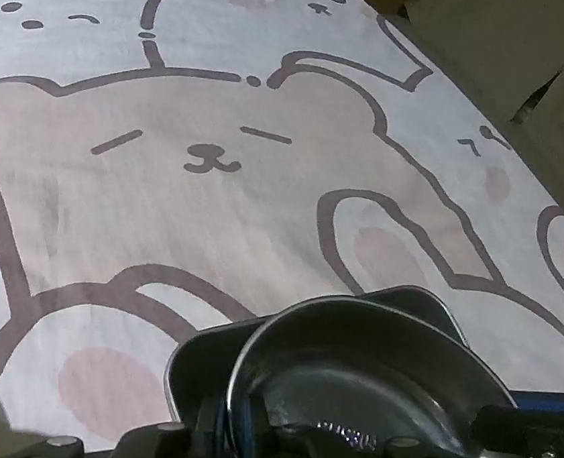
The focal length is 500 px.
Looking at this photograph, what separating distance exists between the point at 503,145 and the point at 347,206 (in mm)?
231

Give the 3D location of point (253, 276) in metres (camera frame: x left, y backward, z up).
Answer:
(0.015, -0.259, -0.025)

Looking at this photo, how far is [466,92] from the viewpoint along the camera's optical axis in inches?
93.02

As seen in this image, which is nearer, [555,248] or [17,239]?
[17,239]

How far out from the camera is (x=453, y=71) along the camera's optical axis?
2482 mm

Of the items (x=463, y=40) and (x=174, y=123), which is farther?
(x=463, y=40)

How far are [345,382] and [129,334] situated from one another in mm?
99

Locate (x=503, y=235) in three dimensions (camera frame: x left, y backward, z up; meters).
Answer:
(-0.171, -0.361, -0.001)

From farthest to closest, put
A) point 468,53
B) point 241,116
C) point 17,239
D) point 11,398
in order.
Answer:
point 468,53 > point 241,116 > point 17,239 > point 11,398

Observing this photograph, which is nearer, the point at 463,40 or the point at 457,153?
the point at 457,153

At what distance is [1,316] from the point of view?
20.0 cm

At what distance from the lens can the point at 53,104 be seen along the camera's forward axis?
297 millimetres

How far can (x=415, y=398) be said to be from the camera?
19.2 centimetres

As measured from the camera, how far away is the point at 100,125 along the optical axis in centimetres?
29.7

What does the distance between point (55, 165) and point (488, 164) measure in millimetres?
347

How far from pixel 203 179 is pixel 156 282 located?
3.11 inches

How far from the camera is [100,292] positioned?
0.739 ft

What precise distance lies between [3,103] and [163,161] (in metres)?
0.12

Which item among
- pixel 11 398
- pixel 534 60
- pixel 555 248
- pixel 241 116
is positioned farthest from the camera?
pixel 534 60

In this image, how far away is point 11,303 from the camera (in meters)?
0.21

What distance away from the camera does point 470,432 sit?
17.9 centimetres

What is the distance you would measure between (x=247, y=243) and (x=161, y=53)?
0.624 feet

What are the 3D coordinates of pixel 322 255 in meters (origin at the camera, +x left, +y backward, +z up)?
(-0.023, -0.284, -0.015)
